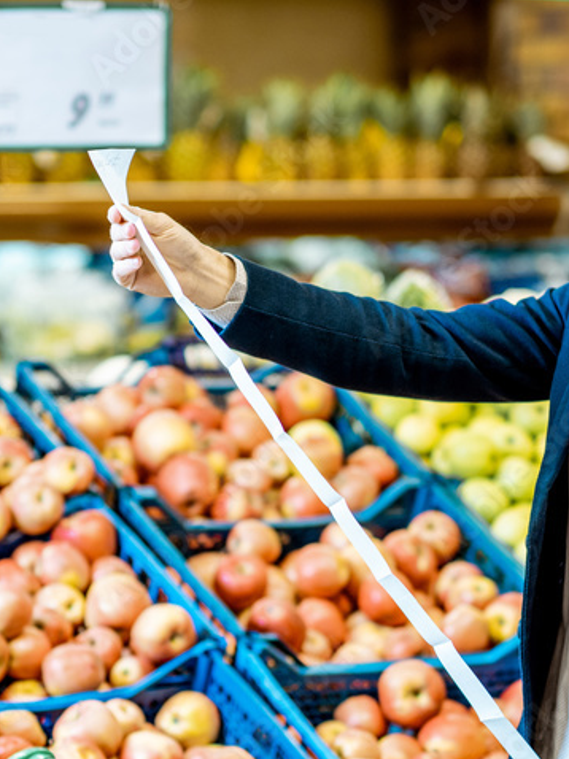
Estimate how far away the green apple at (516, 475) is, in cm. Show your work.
Edges: (516, 455), (516, 501)
True span ≈ 9.7 cm
Span in the image = 501 - 455 = 46 px
Focal length ≈ 1440 px
Depth = focal length · true span / span in the image = 1440 · 9.7 / 46 = 303.7 cm
